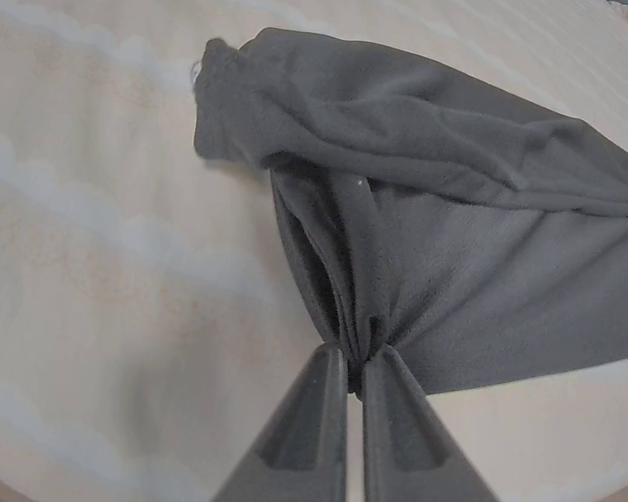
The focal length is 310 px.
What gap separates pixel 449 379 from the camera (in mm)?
124

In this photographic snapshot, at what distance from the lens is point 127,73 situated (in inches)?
4.84

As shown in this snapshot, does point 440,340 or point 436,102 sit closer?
point 440,340

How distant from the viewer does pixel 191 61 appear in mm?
134

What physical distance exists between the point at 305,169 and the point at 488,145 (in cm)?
10.6

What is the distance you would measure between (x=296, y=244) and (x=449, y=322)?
0.074m

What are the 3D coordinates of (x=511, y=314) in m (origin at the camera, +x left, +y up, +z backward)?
(-0.095, -0.034, -0.138)

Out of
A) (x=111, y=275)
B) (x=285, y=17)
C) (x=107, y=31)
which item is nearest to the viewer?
(x=111, y=275)

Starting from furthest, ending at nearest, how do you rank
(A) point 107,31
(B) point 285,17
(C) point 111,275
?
(B) point 285,17, (A) point 107,31, (C) point 111,275

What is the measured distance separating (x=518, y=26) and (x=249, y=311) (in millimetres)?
392

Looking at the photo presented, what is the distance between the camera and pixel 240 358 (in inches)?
4.27

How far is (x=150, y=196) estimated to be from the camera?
0.373ft

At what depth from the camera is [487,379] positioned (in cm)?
12.8

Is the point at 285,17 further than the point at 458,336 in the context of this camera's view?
Yes

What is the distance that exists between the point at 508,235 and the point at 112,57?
21.8 cm

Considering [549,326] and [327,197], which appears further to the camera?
[549,326]

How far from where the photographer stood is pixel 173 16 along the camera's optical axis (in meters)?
0.137

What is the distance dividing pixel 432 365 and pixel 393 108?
0.113m

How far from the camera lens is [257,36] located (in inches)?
5.72

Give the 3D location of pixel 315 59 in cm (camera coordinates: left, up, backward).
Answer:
(0.1, 9.5, -13.9)

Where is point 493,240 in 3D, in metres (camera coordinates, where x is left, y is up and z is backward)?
(-0.088, 0.002, -0.141)

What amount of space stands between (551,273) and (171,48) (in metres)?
0.237

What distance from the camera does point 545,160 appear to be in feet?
0.551
